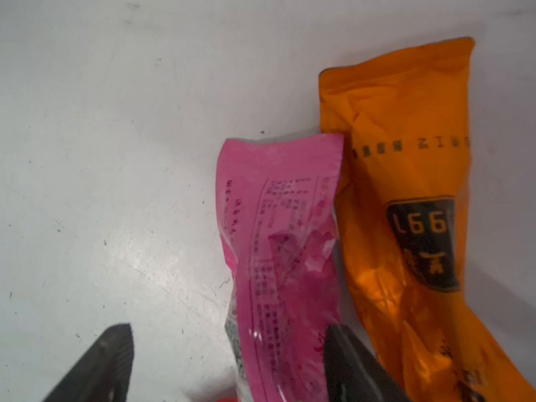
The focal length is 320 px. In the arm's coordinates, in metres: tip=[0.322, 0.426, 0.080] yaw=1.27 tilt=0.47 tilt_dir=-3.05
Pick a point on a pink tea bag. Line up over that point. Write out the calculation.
Pink tea bag: pixel (298, 229)
Going straight down, the gripper lands at: (233, 340)
Offset right in the image: about 0.019 m
Offset up in the image: about 0.029 m
Image right, in the arm's axes = (cos(yaw), sin(yaw)) = (cos(1.27), sin(1.27)) = (0.296, 0.955)
Image up, in the arm's axes = (-sin(yaw), cos(yaw)) = (-0.955, 0.296)
Move = offset right * image right + offset up * image up = 0.019 * (0.296, 0.955) + 0.029 * (-0.955, 0.296) = (-0.022, 0.027) m
Target = tip + move = (0.322, 0.426) + (-0.022, 0.027) = (0.300, 0.453) m
Length of the move = sqrt((-0.022)^2 + 0.027^2) = 0.035 m
Lined up to begin with (within 0.02 m)? 0.035 >= 0.02, so no
